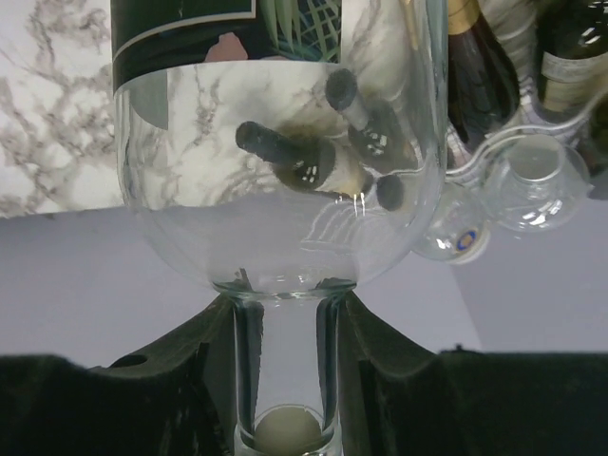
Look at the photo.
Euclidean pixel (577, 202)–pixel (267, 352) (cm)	36.1
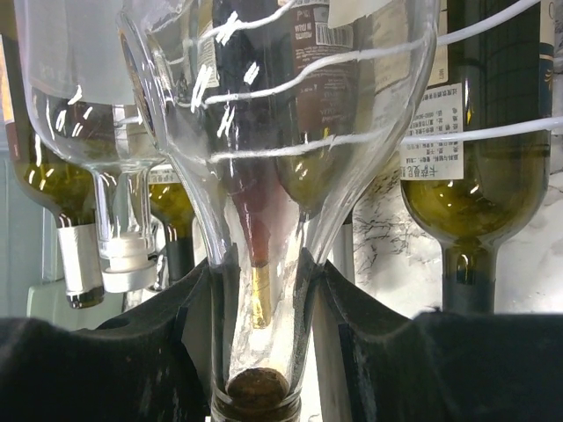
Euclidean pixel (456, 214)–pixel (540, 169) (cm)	4.4
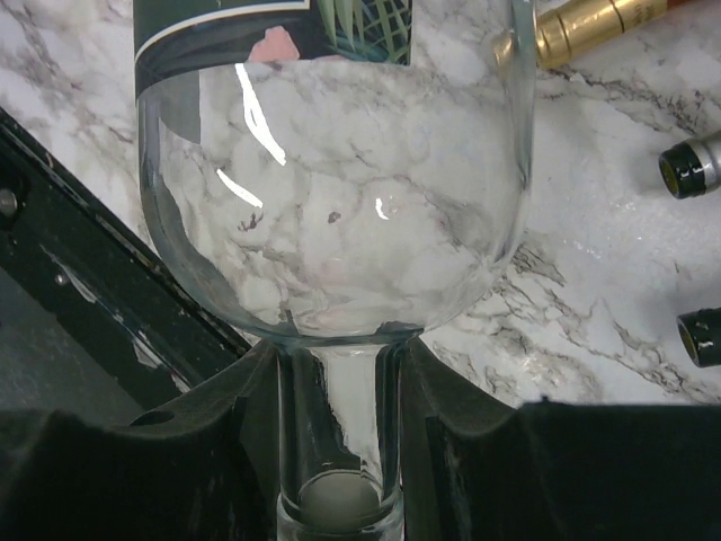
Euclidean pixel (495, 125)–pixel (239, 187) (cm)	5.2
